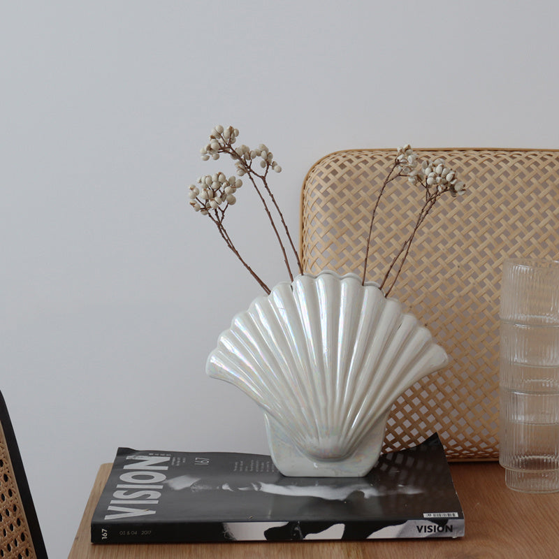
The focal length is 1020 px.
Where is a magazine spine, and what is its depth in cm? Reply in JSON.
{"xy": [256, 529], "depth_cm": 78.5}
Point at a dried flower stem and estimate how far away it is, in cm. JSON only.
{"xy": [266, 209], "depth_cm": 90.3}
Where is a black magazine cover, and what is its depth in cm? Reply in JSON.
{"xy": [273, 499], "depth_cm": 82.4}
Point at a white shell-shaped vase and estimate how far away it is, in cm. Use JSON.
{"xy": [325, 370], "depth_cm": 84.3}
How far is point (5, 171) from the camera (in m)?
0.997
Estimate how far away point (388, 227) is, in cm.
96.7
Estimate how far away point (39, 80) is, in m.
0.989
